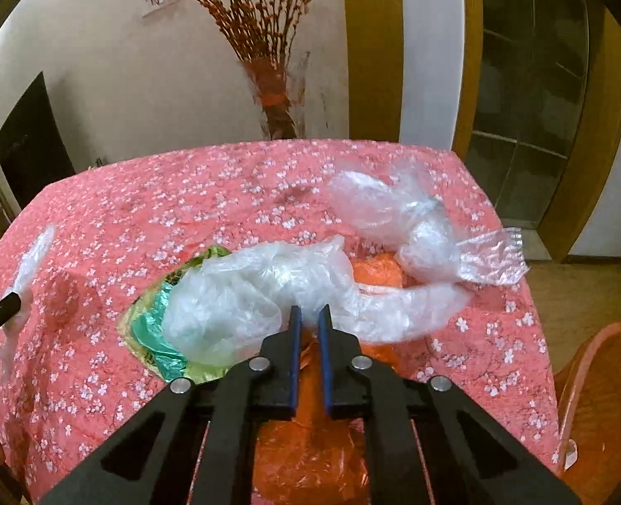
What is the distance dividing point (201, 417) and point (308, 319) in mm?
68

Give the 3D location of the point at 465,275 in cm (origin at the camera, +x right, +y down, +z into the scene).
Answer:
(10.2, 1.5, 14.7)

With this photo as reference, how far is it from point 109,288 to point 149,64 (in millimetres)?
903

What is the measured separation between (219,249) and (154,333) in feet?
0.250

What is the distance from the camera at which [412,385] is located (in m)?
0.071

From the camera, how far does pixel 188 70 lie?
0.632 m

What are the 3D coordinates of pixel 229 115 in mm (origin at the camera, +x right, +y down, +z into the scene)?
(-279, -471, 763)

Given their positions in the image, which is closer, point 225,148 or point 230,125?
point 225,148

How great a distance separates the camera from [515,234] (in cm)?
13.7

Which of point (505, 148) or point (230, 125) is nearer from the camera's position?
point (230, 125)

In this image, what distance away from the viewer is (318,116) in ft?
2.401

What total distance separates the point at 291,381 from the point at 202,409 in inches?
1.17

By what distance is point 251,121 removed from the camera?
778 mm

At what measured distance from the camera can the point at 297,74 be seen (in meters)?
0.389

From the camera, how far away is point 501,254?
139mm

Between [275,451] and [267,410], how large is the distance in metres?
0.041

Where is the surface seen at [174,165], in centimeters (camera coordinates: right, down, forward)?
(-21.5, -13.7, 34.9)

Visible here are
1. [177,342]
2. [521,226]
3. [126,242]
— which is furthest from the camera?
[521,226]

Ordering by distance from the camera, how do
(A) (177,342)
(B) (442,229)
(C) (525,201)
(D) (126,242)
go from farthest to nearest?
1. (C) (525,201)
2. (D) (126,242)
3. (B) (442,229)
4. (A) (177,342)

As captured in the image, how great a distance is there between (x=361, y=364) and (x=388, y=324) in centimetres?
5.1

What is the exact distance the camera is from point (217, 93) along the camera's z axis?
0.700m

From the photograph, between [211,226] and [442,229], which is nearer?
[442,229]

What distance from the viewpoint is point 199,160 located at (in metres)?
0.348
